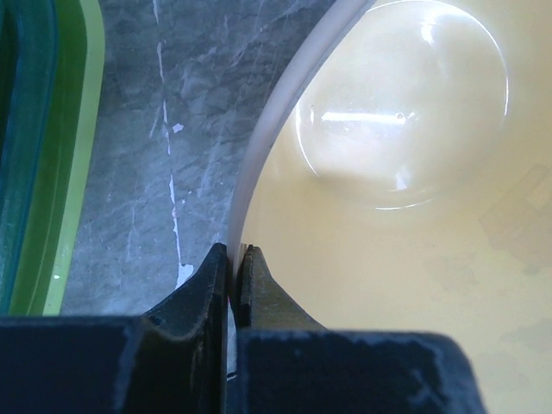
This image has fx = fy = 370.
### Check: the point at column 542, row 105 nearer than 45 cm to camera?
Yes.

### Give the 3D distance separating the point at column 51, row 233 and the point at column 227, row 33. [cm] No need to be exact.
That's roughly 20 cm.

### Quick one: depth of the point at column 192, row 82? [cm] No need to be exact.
About 29 cm.

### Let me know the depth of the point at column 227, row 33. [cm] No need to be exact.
I'd say 29 cm.

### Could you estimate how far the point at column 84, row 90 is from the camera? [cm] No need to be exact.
It's 18 cm away.

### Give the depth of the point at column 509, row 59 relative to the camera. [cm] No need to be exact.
Roughly 18 cm from the viewpoint.

